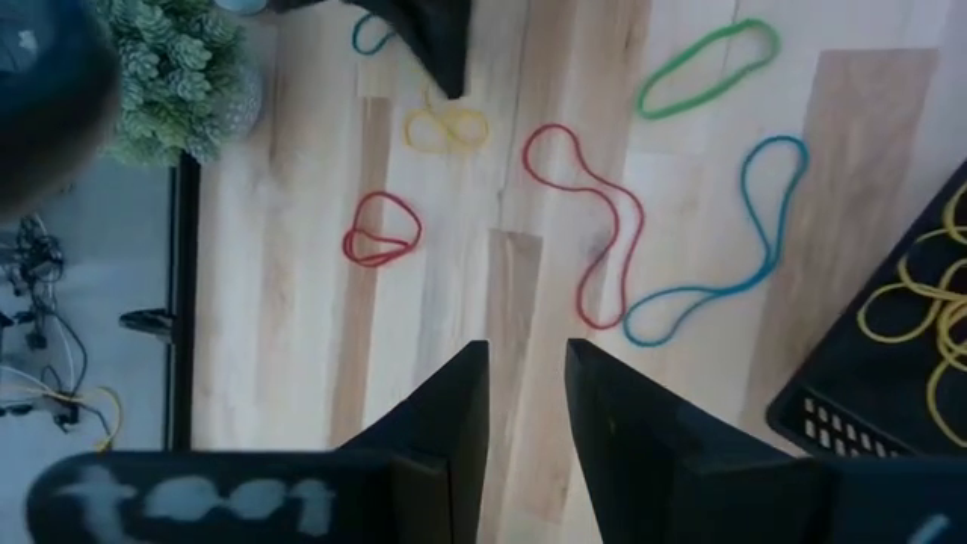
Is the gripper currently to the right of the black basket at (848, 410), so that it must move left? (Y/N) N
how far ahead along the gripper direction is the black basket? 112 millimetres
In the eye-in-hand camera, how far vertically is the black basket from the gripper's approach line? Down by 92 millimetres
